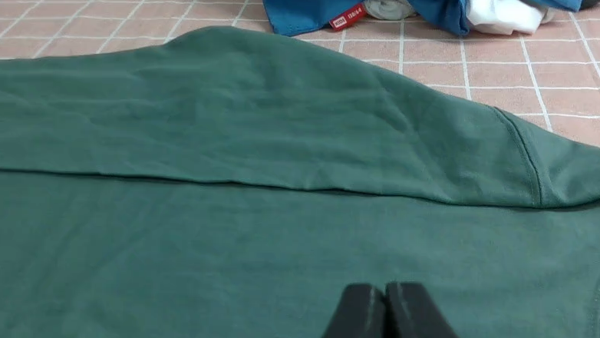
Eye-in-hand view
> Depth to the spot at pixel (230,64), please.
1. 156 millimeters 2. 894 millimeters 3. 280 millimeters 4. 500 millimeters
4
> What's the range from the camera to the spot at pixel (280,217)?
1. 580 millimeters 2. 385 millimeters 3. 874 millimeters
2
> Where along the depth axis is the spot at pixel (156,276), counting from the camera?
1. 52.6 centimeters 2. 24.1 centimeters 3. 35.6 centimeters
3
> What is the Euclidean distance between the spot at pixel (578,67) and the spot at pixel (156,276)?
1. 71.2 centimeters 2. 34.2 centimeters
2
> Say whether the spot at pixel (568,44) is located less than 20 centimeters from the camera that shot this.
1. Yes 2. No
2
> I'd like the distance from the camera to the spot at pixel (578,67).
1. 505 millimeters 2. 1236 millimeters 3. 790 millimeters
1
